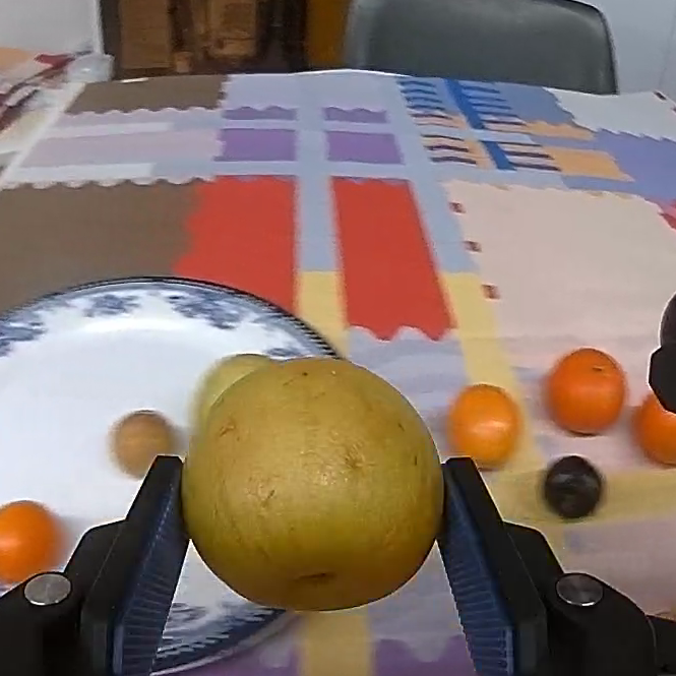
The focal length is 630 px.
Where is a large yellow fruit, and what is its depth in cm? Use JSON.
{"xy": [315, 487], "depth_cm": 9.4}
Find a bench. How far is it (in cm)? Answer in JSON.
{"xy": [574, 253], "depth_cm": 40.3}
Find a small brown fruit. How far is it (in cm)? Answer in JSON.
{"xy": [142, 438], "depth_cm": 24.0}
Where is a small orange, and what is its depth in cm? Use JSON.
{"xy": [17, 540], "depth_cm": 19.3}
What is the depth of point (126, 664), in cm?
6.8
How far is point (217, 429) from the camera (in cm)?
10.6
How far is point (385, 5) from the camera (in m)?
0.679
